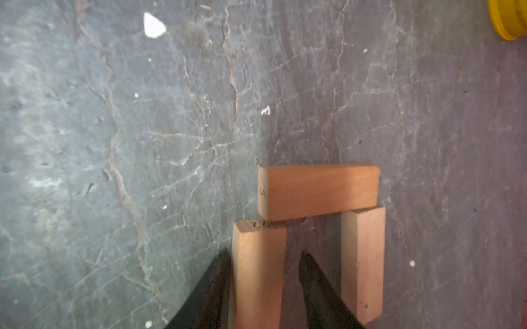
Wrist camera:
right shift needed to reach the crosswise plank?
(A) No
(B) Yes
Answer: B
what's the forward distance to the crosswise plank from the fingertips along the approach axis
Report lengths in metres. No need to be exact.
Answer: 0.02 meters
in my own camera frame should I move up or down so I'm pointing straight at the crosswise plank
(A) down
(B) up
Answer: B
